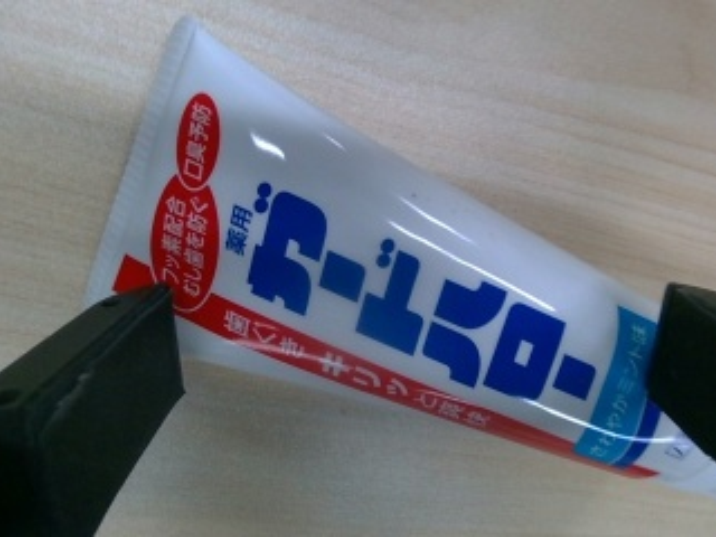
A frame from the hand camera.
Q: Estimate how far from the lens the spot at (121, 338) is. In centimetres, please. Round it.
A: Approximately 7cm.
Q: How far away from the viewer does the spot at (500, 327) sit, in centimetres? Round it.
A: That's 9cm.
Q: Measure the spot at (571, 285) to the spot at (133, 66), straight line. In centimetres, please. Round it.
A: 10cm or so.
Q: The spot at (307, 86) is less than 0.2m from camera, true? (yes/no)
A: yes
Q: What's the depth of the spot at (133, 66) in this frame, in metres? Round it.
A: Roughly 0.10m.
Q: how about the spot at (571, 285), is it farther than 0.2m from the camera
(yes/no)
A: no
